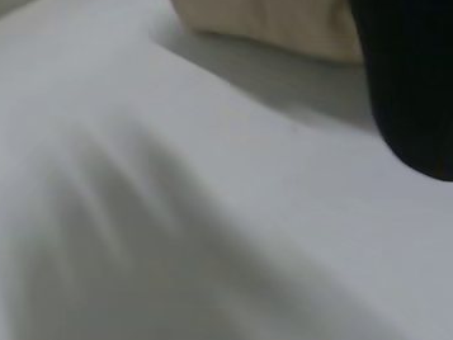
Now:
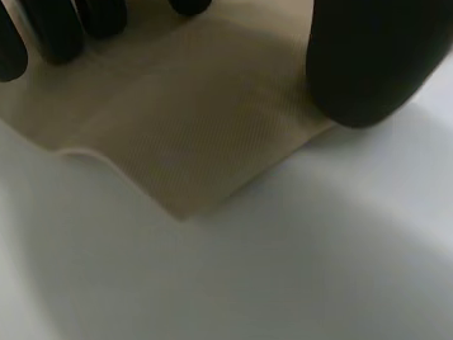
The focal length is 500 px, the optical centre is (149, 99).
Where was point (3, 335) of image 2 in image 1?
out of view
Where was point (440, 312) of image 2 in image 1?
out of view
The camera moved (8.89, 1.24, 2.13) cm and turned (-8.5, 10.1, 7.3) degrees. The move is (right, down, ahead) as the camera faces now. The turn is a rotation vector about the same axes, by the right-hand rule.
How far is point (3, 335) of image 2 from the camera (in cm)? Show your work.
In image 1: out of view, so can't triangulate
Depth by eye ≈ 11.1 cm
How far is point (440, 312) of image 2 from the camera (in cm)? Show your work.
In image 1: out of view, so can't triangulate
Depth by eye ≈ 9.2 cm
